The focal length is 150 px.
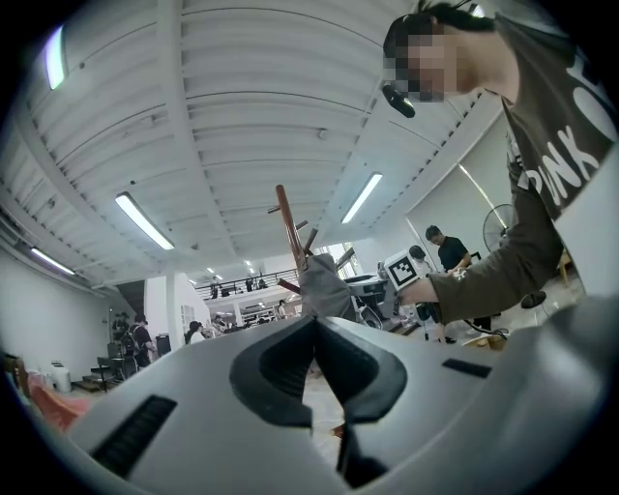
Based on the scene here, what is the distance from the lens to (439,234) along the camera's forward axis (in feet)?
5.240

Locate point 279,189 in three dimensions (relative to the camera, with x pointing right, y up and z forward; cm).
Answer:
(-11.7, 21.4, 52.3)

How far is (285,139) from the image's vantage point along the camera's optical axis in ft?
4.473

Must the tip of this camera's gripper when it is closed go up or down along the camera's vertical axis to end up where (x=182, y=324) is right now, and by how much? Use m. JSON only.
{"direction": "down", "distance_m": 1.916}

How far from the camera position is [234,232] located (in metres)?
2.483

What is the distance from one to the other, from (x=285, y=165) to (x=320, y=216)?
4.640 ft

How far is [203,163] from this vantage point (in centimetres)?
125.9

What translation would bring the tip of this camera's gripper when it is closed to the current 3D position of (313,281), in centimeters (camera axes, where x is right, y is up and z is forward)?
(0.1, -2.8, 22.0)

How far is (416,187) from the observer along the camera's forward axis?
2.710m

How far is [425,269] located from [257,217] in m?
2.755

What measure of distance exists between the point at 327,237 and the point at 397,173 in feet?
7.053

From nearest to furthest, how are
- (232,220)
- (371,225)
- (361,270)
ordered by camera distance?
(232,220), (371,225), (361,270)

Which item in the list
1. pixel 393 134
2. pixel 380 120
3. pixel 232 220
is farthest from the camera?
pixel 232 220

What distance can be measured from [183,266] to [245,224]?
1.775 metres

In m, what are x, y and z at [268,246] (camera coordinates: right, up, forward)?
(-0.965, 0.010, 3.300)

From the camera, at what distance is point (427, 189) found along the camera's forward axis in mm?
2513

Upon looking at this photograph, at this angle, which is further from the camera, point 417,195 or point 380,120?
point 417,195

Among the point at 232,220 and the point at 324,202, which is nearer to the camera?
the point at 232,220

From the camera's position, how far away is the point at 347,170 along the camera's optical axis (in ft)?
6.529

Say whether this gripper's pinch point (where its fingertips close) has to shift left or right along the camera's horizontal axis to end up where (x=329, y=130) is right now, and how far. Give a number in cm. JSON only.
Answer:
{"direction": "right", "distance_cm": 20.8}

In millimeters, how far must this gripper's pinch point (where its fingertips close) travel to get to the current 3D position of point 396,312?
314

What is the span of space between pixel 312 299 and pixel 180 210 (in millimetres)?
2343

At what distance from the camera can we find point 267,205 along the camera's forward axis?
220.3 cm

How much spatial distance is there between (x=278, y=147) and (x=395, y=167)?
2.051m

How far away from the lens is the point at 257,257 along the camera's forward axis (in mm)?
3173

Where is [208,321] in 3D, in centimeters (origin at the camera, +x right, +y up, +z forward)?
(-407.0, -301.2, 477.9)

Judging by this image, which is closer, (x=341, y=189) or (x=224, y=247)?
(x=341, y=189)
